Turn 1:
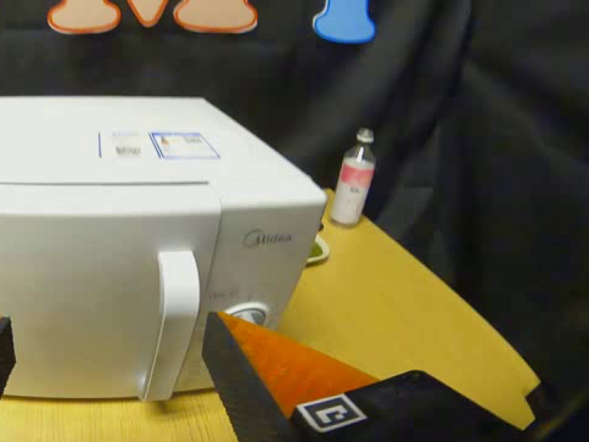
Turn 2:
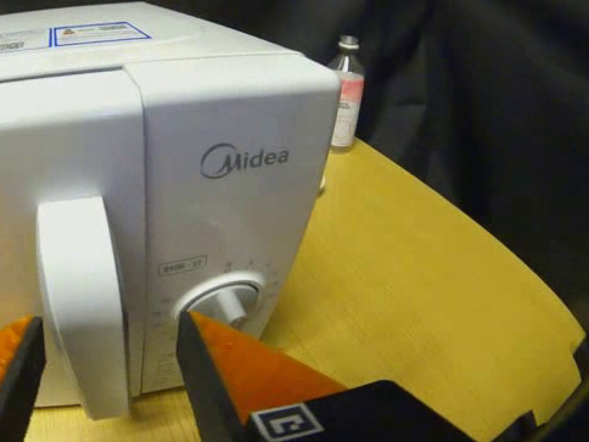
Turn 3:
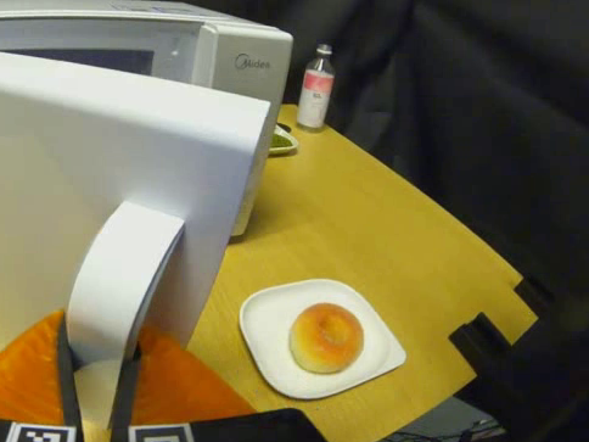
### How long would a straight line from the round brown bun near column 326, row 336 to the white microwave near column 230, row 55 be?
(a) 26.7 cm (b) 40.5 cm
a

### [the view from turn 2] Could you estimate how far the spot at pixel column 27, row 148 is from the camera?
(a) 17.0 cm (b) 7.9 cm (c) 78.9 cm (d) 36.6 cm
b

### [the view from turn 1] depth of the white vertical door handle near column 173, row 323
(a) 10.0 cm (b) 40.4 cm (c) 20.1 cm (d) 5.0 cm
c

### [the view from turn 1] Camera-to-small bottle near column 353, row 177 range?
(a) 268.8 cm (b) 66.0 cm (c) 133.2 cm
b

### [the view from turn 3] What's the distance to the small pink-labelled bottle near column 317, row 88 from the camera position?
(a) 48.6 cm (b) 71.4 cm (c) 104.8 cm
b

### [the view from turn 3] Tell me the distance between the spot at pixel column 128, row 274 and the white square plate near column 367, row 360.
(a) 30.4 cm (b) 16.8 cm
a

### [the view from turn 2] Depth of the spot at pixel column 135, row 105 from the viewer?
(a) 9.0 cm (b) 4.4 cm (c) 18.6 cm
a

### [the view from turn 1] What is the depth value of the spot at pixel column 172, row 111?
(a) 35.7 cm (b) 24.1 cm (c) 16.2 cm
a

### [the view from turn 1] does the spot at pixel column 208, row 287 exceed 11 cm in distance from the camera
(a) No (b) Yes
b

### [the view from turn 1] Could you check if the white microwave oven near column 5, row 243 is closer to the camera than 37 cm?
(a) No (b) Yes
b

